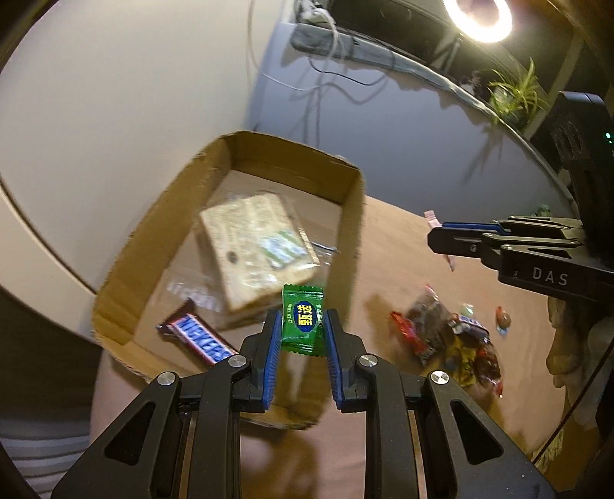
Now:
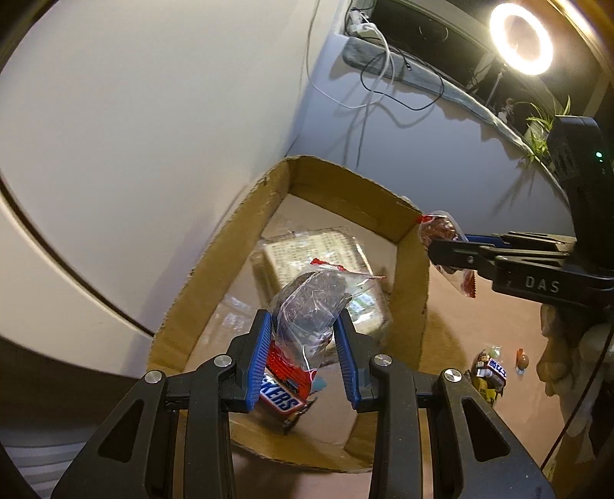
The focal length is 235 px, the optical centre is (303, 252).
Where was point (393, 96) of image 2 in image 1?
[345, 75]
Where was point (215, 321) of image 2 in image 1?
[161, 285]
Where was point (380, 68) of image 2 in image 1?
[329, 49]
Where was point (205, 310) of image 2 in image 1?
[150, 274]
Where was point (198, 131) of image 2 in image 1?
[137, 120]
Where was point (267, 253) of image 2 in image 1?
[202, 217]
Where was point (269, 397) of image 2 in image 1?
[202, 349]
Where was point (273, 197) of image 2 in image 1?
[213, 172]
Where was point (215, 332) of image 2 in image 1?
[161, 295]
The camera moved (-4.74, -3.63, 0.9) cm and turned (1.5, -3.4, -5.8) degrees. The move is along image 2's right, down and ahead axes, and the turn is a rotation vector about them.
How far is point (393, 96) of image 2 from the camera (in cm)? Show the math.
In image 1: (345, 75)
Lens distortion: too large to triangulate
Depth by eye ≈ 47.0 cm
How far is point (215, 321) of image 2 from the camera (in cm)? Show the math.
In image 1: (161, 285)
Lens distortion: too large to triangulate
Depth by eye ≈ 18.7 cm
